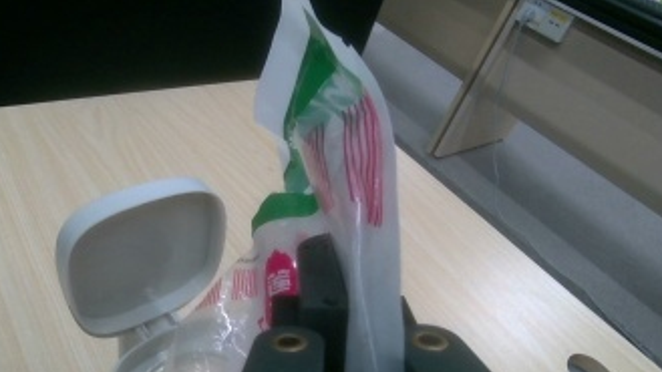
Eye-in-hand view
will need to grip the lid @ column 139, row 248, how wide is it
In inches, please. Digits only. 2.9
